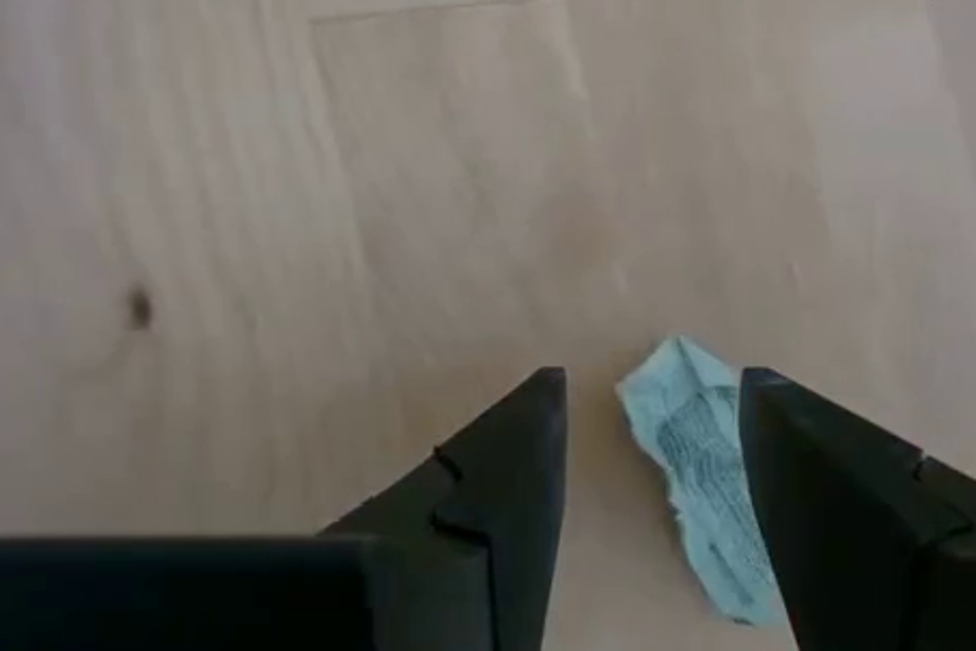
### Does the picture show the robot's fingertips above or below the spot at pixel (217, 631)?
above

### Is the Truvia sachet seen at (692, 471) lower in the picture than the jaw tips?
yes

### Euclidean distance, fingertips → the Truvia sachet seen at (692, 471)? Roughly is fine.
~0.03 m

